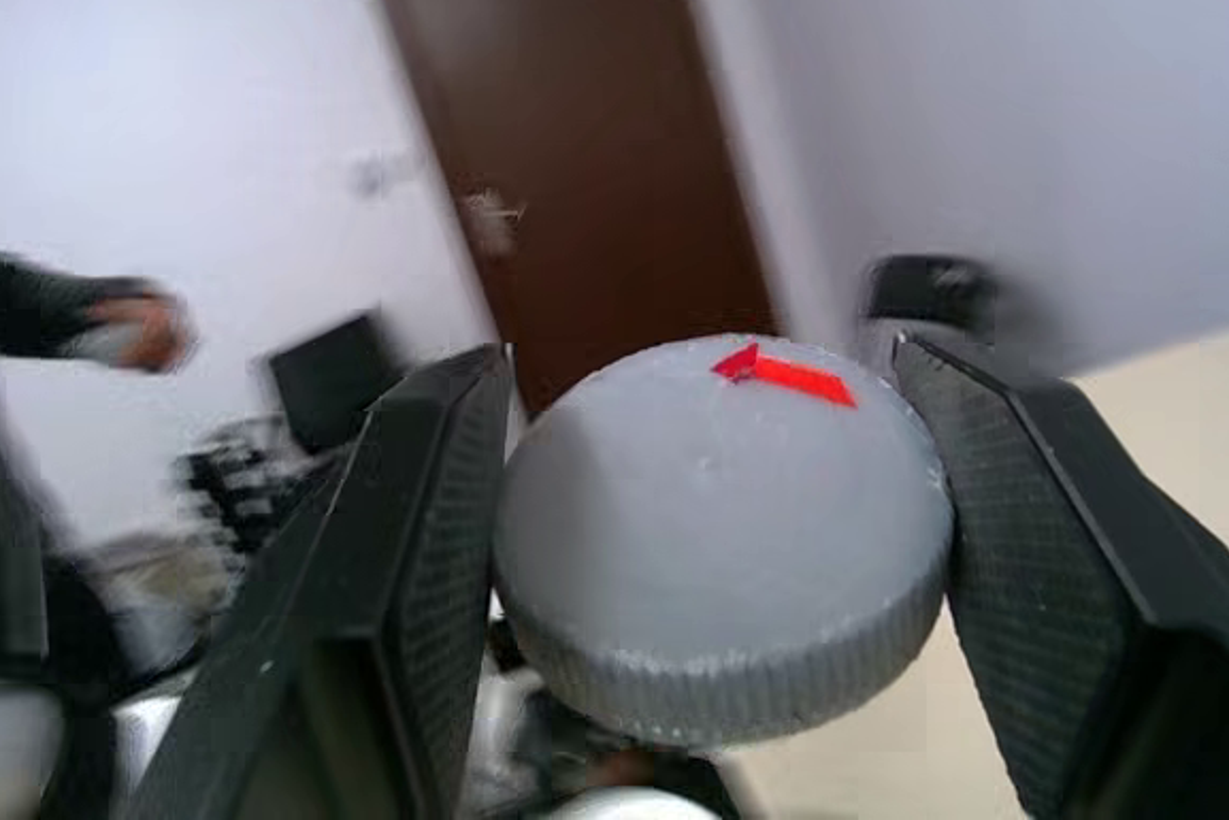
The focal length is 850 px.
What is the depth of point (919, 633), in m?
0.08
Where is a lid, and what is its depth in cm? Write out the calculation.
Position in the image: (725, 531)
Endpoints: (496, 580), (948, 501)
Size in the image = √((948 − 496)² + (580 − 501)²) = 459 px
Actual size ≈ 4.5 cm
Depth = focal length × actual size ÷ size in the image = 850 × 4.5 ÷ 459 = 8.3 cm
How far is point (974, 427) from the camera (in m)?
0.08
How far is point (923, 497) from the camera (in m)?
0.08
